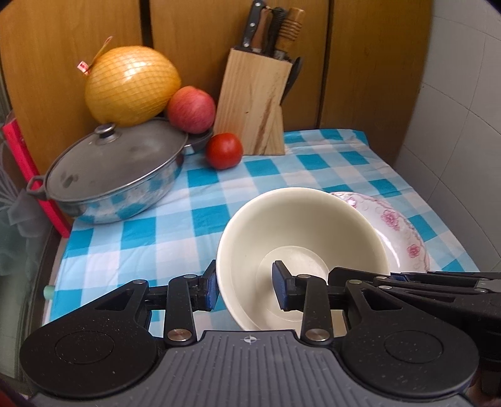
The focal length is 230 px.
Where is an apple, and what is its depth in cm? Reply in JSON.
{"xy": [191, 110], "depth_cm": 32.8}
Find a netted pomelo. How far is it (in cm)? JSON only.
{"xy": [133, 85], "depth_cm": 27.1}
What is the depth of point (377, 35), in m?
0.39
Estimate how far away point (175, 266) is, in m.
0.27
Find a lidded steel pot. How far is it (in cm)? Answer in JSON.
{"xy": [113, 172], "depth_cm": 26.9}
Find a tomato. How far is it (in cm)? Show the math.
Location: (224, 150)
Opposite edges: (205, 154), (243, 148)
Span in pixels = sqrt((243 - 205)**2 + (154 - 148)**2) = 38 px
Physical span ~ 6.8 cm
Distance from the camera = focal length * physical span / span in pixels = 230 * 6.8 / 38 = 41.2 cm
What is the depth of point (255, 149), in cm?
45.6
